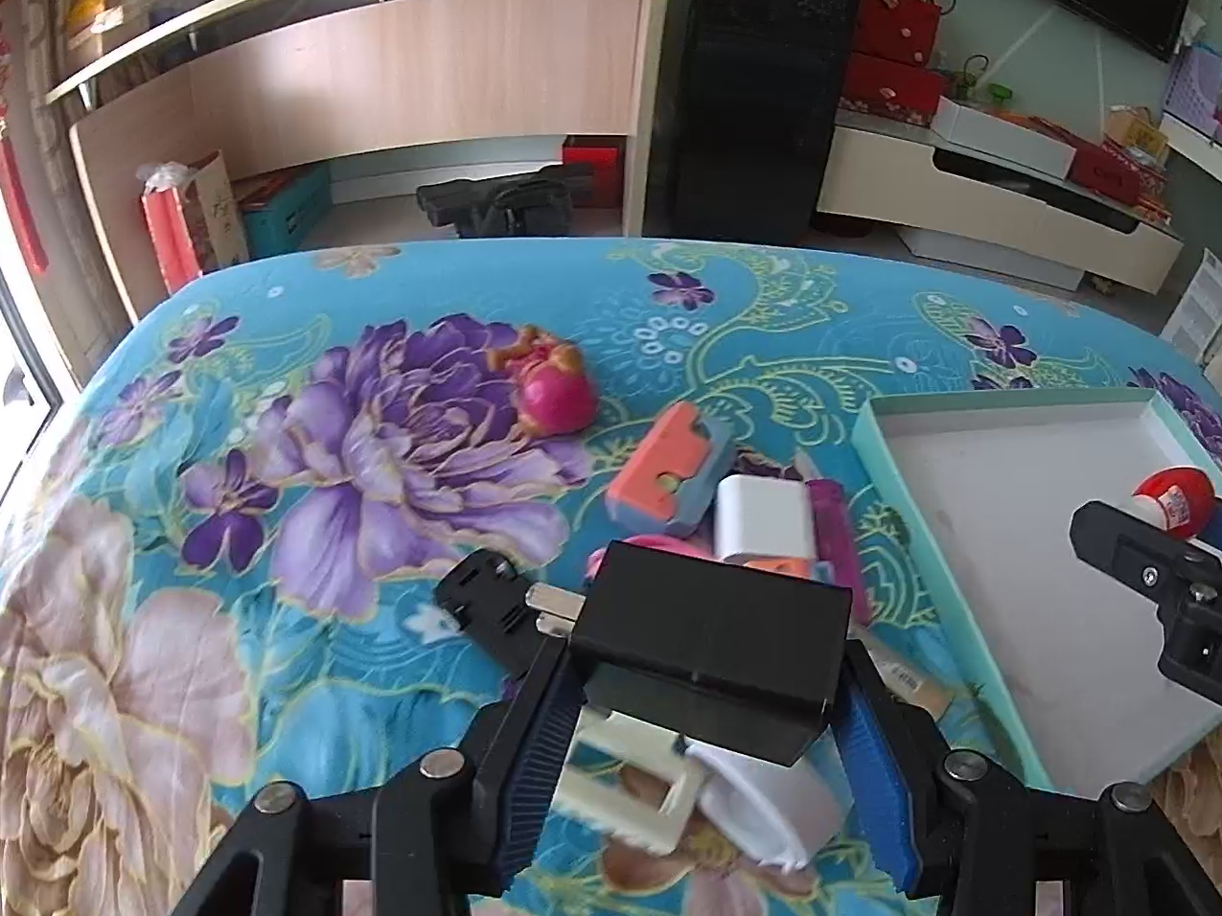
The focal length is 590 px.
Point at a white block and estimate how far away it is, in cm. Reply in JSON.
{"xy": [758, 515], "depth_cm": 25.3}
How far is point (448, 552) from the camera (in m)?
0.24
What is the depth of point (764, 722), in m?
0.10
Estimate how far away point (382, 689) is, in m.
0.20
